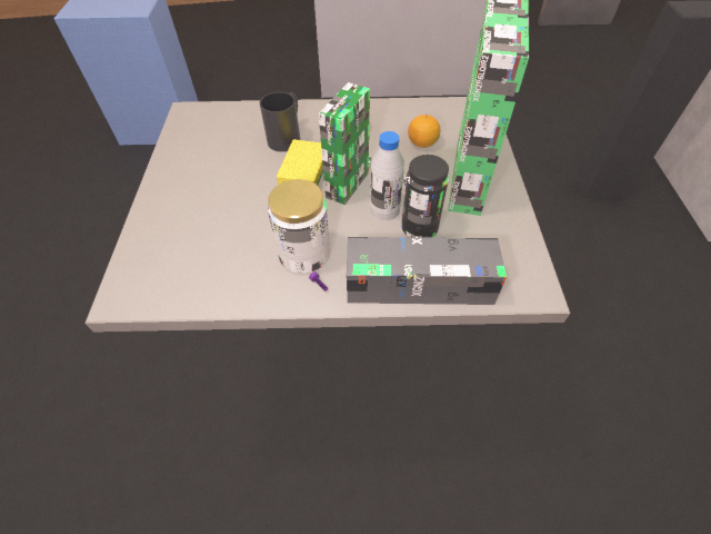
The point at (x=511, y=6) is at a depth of 25.2 inches.
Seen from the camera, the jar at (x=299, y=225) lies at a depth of 24.4 inches.
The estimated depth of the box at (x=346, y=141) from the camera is 27.6 inches.
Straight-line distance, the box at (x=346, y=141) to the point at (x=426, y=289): 10.3 inches.
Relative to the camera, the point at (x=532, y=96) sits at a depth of 94.9 inches.
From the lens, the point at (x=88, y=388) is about 56.6 inches away.
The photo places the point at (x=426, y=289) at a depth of 25.2 inches.
